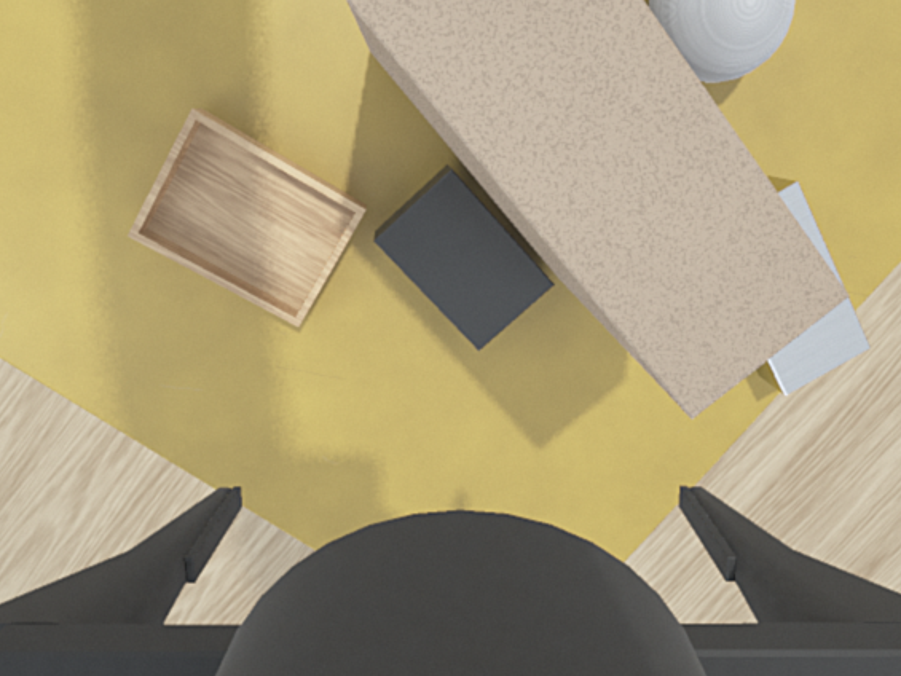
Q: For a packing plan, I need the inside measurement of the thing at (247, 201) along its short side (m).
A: 0.07
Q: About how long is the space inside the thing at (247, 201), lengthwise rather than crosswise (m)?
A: 0.09
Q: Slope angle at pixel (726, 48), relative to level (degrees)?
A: 38
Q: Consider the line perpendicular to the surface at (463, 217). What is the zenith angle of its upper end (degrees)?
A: 0
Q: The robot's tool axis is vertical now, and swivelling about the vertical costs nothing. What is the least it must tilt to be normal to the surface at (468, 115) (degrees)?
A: 0
